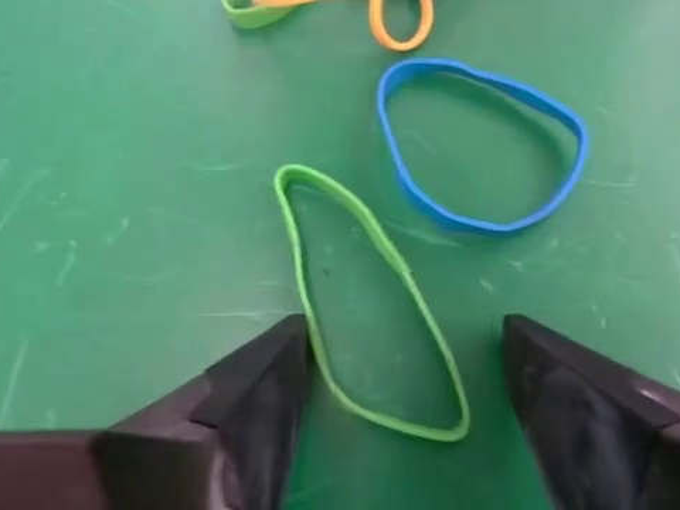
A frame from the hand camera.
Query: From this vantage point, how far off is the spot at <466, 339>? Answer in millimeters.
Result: It's about 104 mm away.
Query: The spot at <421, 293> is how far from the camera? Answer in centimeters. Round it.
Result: Roughly 11 cm.
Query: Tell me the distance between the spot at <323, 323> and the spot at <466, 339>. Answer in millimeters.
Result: I get 33 mm.
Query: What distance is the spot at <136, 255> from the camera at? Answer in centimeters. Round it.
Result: That's 12 cm.
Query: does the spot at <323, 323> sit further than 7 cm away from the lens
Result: Yes.
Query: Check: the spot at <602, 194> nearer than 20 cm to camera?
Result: Yes.
